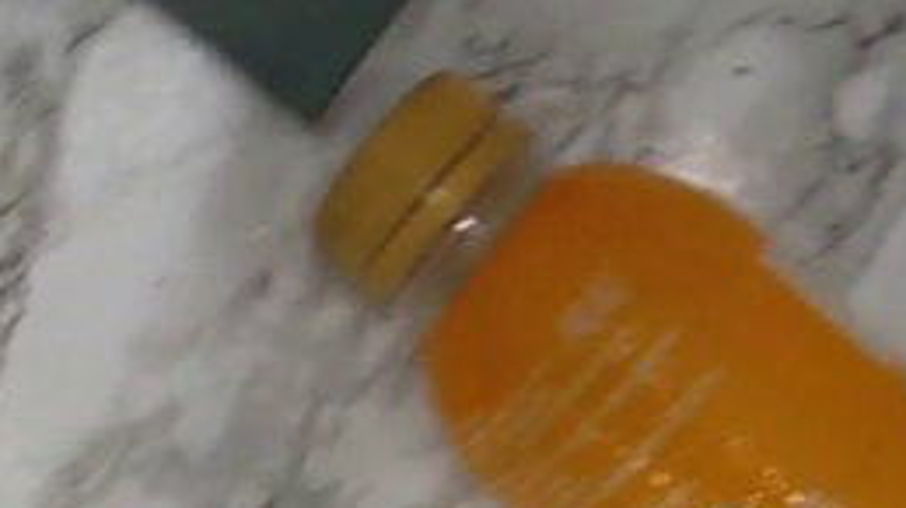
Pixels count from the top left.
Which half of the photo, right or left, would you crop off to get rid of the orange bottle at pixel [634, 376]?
right
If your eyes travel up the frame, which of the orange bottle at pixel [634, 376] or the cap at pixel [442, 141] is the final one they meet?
the cap
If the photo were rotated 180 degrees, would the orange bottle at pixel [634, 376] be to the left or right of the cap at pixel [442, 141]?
left
